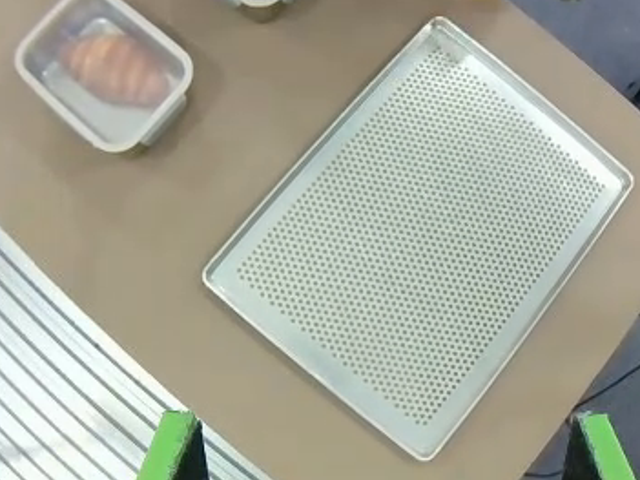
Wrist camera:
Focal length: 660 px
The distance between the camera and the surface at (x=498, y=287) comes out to 693 millimeters.
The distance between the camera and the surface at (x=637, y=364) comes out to 1561 millimeters.
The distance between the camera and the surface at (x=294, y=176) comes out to 707 millimeters.
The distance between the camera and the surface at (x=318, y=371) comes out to 674 millimeters.
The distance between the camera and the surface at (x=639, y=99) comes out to 1597 millimeters.
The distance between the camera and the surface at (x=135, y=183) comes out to 704 millimeters.
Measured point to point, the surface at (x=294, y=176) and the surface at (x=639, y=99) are 1286 millimeters apart.
